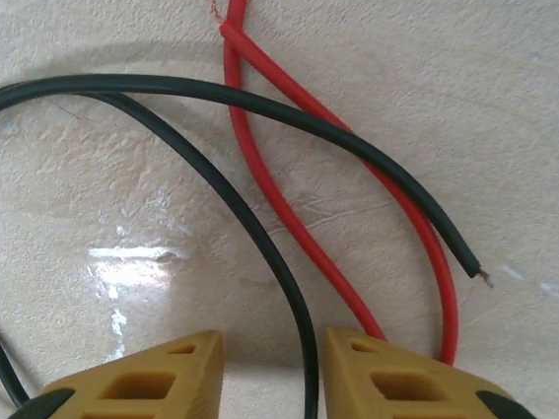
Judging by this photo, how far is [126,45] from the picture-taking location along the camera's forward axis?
77 millimetres

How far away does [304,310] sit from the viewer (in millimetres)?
88

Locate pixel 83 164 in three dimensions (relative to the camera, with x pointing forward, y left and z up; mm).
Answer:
(85, 43, 10)

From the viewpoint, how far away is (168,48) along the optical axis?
7.6 cm

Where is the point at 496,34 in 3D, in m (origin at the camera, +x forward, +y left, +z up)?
(0.072, -0.040, 0.033)

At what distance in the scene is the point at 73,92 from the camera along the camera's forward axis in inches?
3.06

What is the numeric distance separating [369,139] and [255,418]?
0.077 metres

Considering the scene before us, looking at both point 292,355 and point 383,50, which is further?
point 292,355

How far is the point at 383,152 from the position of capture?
0.080 metres

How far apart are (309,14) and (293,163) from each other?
29mm

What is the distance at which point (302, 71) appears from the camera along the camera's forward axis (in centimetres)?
7.6

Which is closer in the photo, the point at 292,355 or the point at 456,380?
the point at 456,380

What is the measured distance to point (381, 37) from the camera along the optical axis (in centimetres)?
7.3

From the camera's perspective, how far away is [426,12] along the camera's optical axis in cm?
7.2

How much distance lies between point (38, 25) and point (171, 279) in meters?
0.060

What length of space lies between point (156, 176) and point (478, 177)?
0.068 meters
